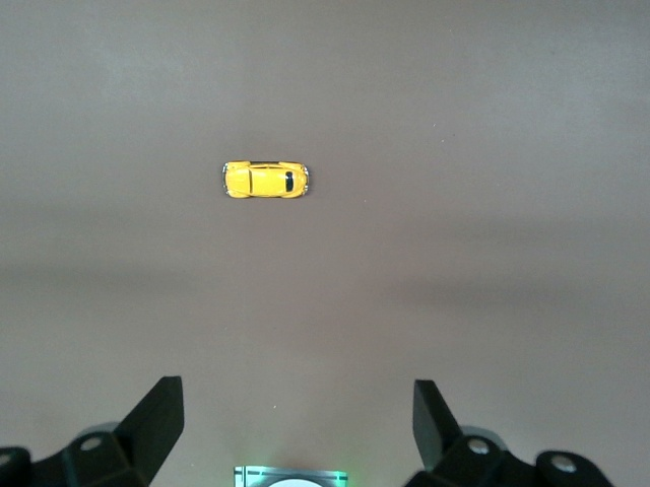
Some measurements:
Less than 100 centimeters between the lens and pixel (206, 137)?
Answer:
Yes
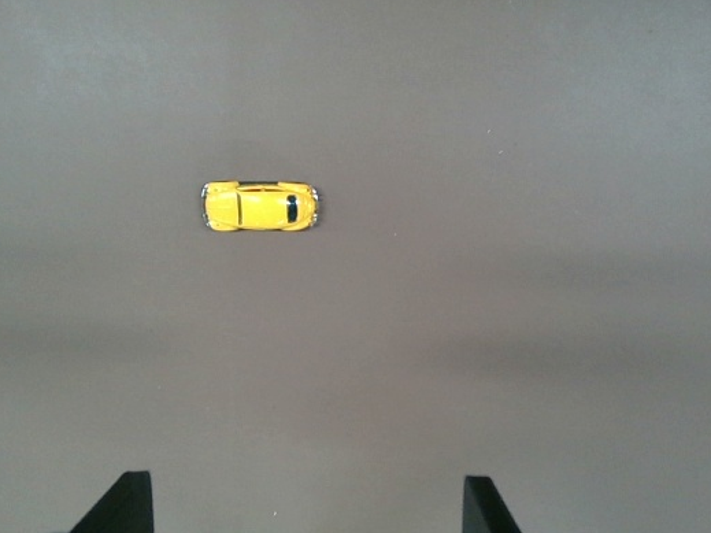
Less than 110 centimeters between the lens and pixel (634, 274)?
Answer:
Yes
